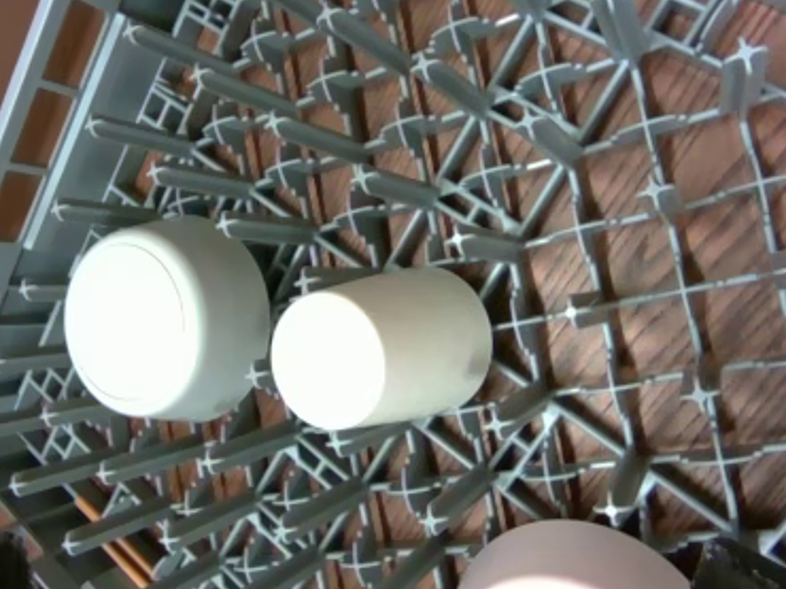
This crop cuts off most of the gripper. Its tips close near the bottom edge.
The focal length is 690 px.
<question>Robot self-check: advance 40 cm in gripper direction; still short of the white cup seen at 381,343?
1. No 2. Yes</question>
<answer>1</answer>
<question>Robot, how far forward along the gripper's pointing direction is the grey dish rack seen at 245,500 from your fingertips?
1. 69 cm 2. 26 cm 3. 111 cm 4. 42 cm</question>
<answer>2</answer>
<question>Say whether the arm needs to shift left or right to align with the grey dish rack.
1. left 2. right</question>
<answer>1</answer>
